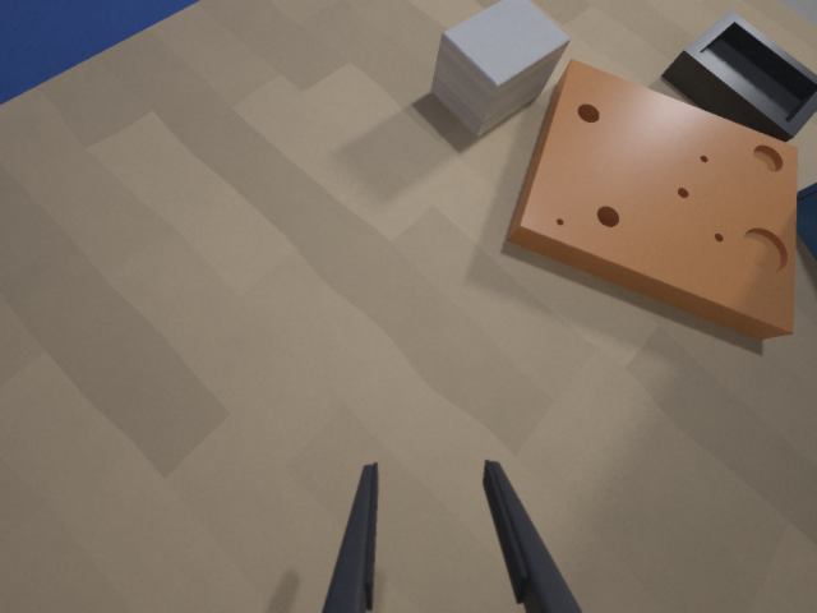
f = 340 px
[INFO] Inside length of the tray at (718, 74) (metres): 0.077
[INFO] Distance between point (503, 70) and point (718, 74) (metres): 0.171
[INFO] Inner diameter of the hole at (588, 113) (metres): 0.015
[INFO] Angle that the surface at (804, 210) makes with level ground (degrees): 90
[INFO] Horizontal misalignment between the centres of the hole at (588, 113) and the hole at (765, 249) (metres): 0.133
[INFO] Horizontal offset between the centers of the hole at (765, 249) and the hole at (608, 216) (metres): 0.099
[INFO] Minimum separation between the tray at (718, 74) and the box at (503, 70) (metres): 0.104
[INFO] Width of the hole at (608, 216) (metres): 0.014
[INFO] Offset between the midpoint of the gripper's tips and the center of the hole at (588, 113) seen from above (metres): 0.228
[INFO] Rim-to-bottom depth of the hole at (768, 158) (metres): 0.004
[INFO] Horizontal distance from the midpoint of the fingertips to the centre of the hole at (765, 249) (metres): 0.239
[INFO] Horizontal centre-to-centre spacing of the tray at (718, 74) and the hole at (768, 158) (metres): 0.077
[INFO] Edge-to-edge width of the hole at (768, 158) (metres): 0.021
